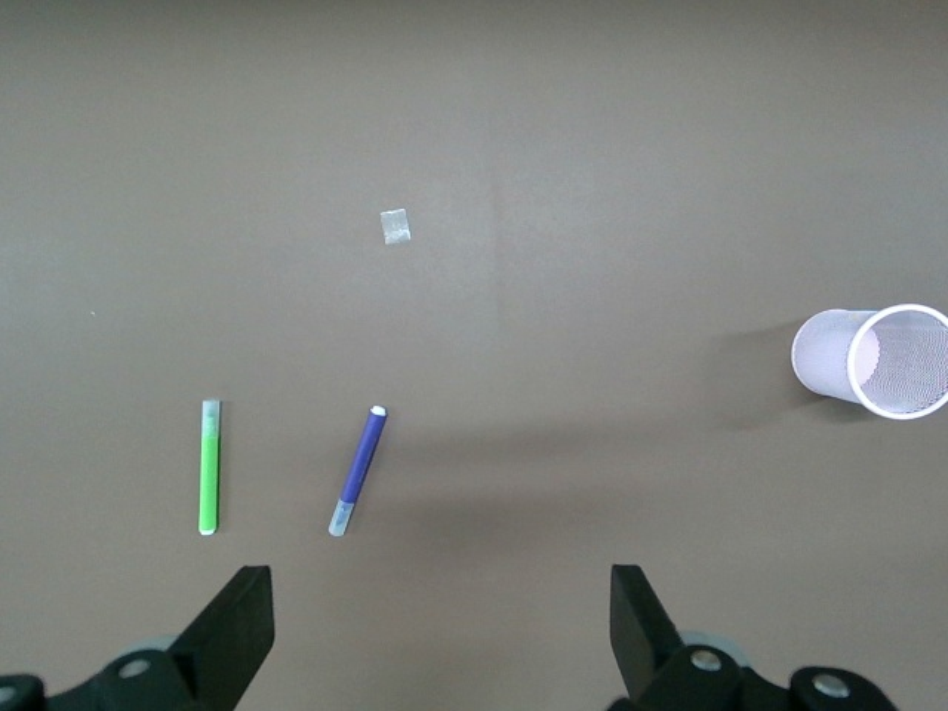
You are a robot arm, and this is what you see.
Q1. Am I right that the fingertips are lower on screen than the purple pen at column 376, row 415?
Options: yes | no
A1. yes

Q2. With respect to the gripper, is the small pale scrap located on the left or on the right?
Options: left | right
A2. left

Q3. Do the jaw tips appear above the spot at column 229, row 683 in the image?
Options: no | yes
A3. yes

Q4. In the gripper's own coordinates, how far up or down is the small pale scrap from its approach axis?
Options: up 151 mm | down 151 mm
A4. up 151 mm

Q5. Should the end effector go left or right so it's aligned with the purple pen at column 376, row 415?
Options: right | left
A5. left

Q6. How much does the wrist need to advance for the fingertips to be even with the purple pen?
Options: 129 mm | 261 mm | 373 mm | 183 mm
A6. 373 mm

